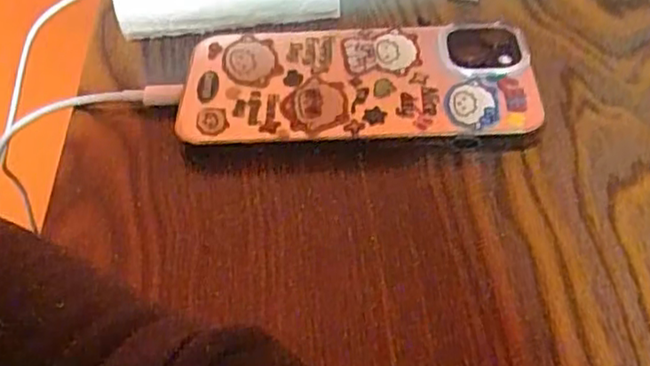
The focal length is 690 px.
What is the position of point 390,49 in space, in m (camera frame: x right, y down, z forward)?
(0.027, -0.056, 0.288)

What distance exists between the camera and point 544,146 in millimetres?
259

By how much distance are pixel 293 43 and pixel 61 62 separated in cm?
15.8

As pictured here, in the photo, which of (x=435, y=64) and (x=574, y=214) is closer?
(x=574, y=214)

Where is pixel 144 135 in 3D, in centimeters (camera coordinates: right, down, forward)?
(-7.2, -1.9, 27.4)

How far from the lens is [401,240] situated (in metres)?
0.24

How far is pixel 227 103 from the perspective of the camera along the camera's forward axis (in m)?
0.27

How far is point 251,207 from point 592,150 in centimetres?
12.9

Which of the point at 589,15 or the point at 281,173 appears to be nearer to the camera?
the point at 281,173

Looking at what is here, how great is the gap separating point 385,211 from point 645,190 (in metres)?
0.09

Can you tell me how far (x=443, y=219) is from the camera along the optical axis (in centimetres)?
24.4

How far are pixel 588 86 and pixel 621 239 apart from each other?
74 mm

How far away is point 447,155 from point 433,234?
3.4cm

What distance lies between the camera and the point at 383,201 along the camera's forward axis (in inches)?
9.80

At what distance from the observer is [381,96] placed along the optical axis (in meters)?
0.27

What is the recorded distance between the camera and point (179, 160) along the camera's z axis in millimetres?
267

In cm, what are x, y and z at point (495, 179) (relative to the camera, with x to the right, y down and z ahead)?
(6.2, -0.1, 25.2)

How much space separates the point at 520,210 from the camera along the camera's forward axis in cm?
24.3

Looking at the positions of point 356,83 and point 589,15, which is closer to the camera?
point 356,83

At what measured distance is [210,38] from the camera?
304 mm

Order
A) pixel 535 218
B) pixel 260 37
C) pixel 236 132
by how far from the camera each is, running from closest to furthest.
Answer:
pixel 535 218 < pixel 236 132 < pixel 260 37

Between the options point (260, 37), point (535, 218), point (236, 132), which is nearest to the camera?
point (535, 218)

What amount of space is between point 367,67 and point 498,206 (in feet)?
0.27
